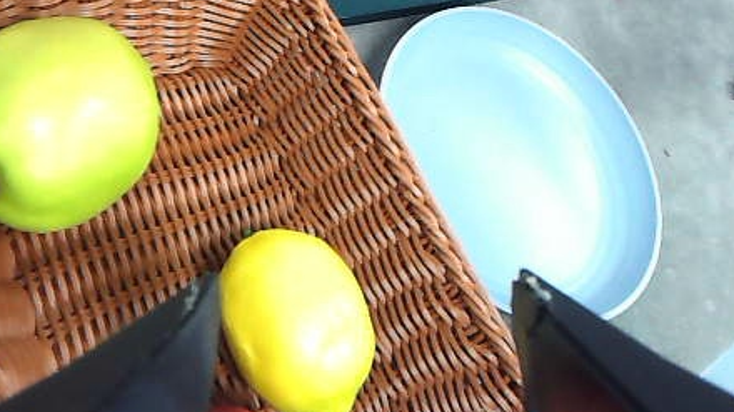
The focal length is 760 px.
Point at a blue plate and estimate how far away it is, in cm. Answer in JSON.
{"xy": [531, 155], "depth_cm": 47.5}
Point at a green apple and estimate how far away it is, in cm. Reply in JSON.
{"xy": [49, 110], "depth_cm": 25.5}
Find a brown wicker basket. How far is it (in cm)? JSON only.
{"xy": [279, 134], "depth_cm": 37.3}
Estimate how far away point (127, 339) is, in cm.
10.4
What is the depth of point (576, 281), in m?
0.447
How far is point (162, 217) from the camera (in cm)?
33.2
